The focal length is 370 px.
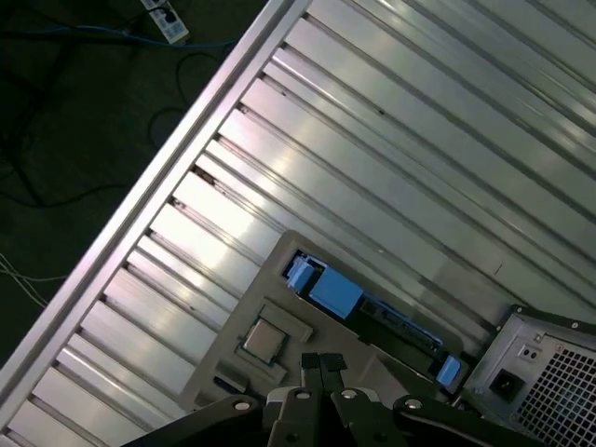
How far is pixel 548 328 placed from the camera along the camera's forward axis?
33.0 centimetres

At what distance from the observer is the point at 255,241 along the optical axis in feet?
1.244

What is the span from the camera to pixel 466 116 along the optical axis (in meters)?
0.391

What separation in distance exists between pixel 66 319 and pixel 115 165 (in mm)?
948

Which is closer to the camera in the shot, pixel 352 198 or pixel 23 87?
pixel 352 198

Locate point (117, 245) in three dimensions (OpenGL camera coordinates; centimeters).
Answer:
(-18.2, -1.8, -37.7)

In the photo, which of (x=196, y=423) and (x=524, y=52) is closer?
(x=196, y=423)

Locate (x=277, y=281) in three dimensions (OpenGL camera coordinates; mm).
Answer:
(-19, -54, -368)

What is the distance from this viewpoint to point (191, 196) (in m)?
0.378

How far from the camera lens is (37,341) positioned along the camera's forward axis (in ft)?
1.196

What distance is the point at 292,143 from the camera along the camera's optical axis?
38.8 cm

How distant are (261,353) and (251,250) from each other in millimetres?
101

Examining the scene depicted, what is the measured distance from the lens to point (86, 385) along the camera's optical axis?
1.210 ft

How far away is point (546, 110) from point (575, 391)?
283 mm

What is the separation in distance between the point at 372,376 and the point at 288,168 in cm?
22.3

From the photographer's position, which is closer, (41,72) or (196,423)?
(196,423)

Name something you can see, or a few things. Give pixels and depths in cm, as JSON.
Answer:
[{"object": "chip", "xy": [263, 340], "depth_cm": 35.7}, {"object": "case", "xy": [540, 373], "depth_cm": 31.6}]

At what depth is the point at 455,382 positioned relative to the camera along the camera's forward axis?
1.234ft
